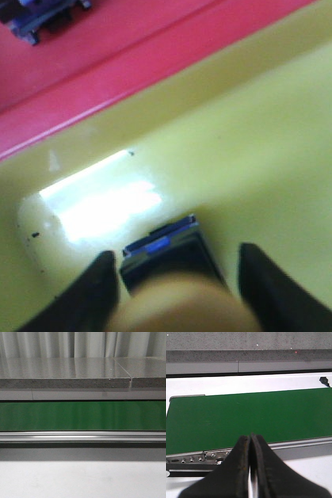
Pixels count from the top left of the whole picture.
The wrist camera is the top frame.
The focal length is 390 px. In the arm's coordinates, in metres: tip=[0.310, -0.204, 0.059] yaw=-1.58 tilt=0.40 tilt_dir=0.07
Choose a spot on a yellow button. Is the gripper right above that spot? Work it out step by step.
Yellow button: pixel (182, 322)
Spot straight below the gripper: (184, 278)
Gap right in the picture ≈ 0.000 m
Gap up in the picture ≈ -0.002 m
Picture right, in the arm's axes = (cos(yaw), sin(yaw)) = (cos(-1.58), sin(-1.58)) = (-0.009, -1.000)
Picture up, in the arm's axes = (-sin(yaw), cos(yaw)) = (1.000, -0.009)
Move = gap right × picture right + gap up × picture up = 0.000 × (-0.009, -1.000) + (-0.002) × (1.000, -0.009) = (-0.002, 0.000) m
Target = tip + move = (0.310, -0.204) + (-0.002, 0.000) = (0.308, -0.204) m
Length of the move = √((-0.002)² + 0.000²) = 0.002 m
Lined up (within 0.02 m)? 0.002 < 0.02, so yes
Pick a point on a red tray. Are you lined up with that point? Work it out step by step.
Red tray: pixel (82, 78)
Spot straight below the gripper: (184, 278)
Gap right in the picture ≈ -0.034 m
Gap up in the picture ≈ 0.065 m
Picture right, in the arm's axes = (cos(yaw), sin(yaw)) = (cos(-1.58), sin(-1.58)) = (-0.009, -1.000)
Picture up, in the arm's axes = (-sin(yaw), cos(yaw)) = (1.000, -0.009)
Move = gap right × picture right + gap up × picture up = -0.034 × (-0.009, -1.000) + 0.065 × (1.000, -0.009) = (0.065, 0.033) m
Target = tip + move = (0.310, -0.204) + (0.065, 0.033) = (0.375, -0.171) m
Length of the move = √(0.065² + 0.033²) = 0.073 m
Lined up (within 0.02 m)? 0.073 ≥ 0.02, so no
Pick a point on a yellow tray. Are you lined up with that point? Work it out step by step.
Yellow tray: pixel (302, 149)
Spot straight below the gripper: (184, 278)
Gap right in the picture ≈ 0.049 m
Gap up in the picture ≈ 0.041 m
Picture right, in the arm's axes = (cos(yaw), sin(yaw)) = (cos(-1.58), sin(-1.58)) = (-0.009, -1.000)
Picture up, in the arm's axes = (-sin(yaw), cos(yaw)) = (1.000, -0.009)
Move = gap right × picture right + gap up × picture up = 0.049 × (-0.009, -1.000) + 0.041 × (1.000, -0.009) = (0.041, -0.049) m
Target = tip + move = (0.310, -0.204) + (0.041, -0.049) = (0.351, -0.253) m
Length of the move = √(0.041² + (-0.049)²) = 0.064 m
Lined up (within 0.02 m)? 0.064 ≥ 0.02, so no
